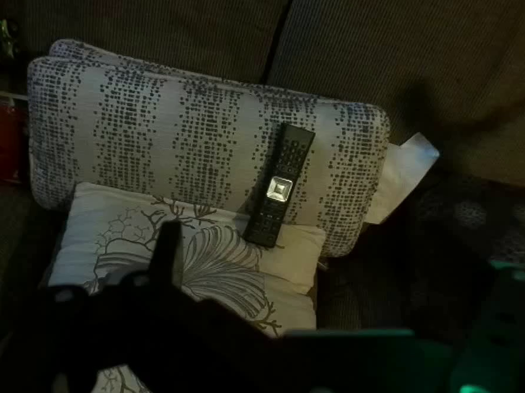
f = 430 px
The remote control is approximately forty-seven millimetres in width.
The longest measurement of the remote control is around one hundred eighty-nine millimetres.
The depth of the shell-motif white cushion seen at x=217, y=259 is six hundred sixty-one millimetres.
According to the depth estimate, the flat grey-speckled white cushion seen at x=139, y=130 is six hundred forty-two millimetres from the camera.
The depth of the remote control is six hundred fifty-two millimetres.
